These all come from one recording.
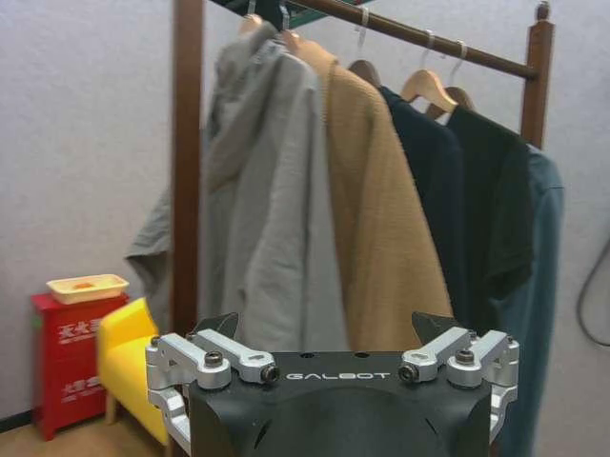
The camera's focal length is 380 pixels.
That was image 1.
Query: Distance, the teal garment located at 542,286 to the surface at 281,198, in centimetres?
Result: 44.9
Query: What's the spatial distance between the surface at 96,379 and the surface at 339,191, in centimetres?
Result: 173.4
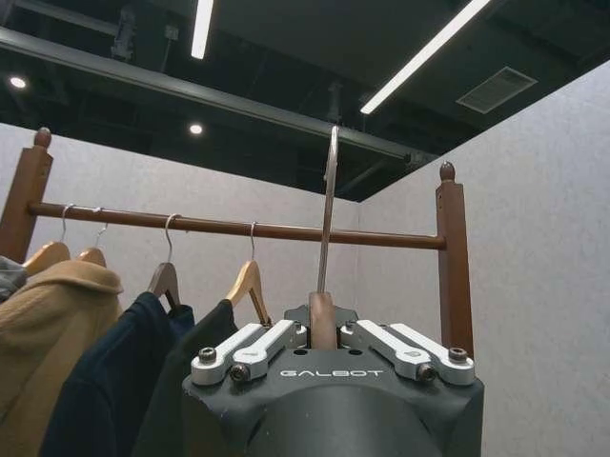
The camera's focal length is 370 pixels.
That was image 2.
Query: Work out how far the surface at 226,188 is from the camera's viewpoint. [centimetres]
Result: 238.4
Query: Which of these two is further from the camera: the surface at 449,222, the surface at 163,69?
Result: surface at 163,69
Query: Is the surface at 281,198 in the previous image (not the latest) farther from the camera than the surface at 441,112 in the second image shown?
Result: Nope.
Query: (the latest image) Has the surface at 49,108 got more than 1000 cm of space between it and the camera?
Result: Nope.
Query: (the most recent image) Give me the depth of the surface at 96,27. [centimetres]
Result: 375.7
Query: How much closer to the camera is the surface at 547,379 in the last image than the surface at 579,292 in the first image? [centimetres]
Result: 20.0
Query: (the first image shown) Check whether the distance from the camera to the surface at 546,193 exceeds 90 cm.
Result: Nope.
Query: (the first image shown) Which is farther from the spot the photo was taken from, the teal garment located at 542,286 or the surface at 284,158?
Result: teal garment located at 542,286
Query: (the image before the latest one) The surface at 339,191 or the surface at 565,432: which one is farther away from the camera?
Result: surface at 565,432
